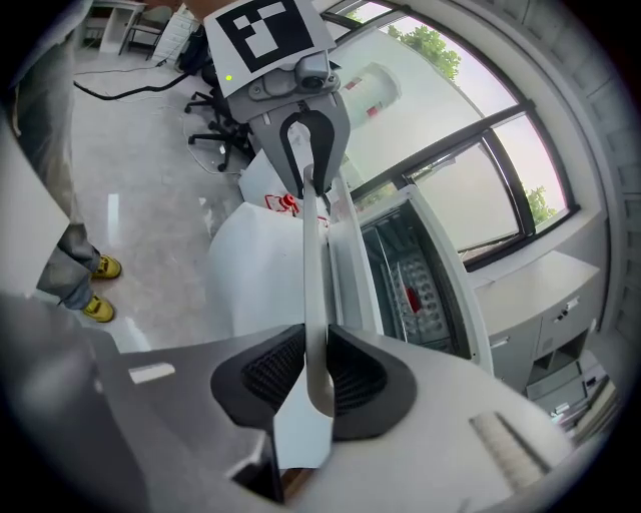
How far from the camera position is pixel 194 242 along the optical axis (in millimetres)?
724

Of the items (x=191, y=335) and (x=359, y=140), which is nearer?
(x=191, y=335)

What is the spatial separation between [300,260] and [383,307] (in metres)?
0.32

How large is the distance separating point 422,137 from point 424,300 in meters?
1.22

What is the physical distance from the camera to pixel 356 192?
114.5cm

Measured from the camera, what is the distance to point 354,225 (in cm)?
15.7

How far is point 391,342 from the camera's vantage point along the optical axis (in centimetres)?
7.0

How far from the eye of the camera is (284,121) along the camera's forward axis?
11.8cm

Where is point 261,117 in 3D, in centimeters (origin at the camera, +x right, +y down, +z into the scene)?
(-5.2, -12.7, 11.0)

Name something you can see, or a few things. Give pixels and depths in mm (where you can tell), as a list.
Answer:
- pale bar handle (312, 270): 128 mm
- wire rack (415, 292)

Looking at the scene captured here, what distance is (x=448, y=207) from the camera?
38.44 inches

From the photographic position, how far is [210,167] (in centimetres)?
93.1

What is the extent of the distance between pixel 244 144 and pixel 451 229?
1.87m

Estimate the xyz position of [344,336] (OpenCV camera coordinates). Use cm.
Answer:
(1.6, 5.1, 8.6)

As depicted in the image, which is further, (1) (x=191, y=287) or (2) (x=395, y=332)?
(1) (x=191, y=287)

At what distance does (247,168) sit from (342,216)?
3.747ft

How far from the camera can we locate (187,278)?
2.105ft

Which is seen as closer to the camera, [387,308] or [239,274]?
[239,274]
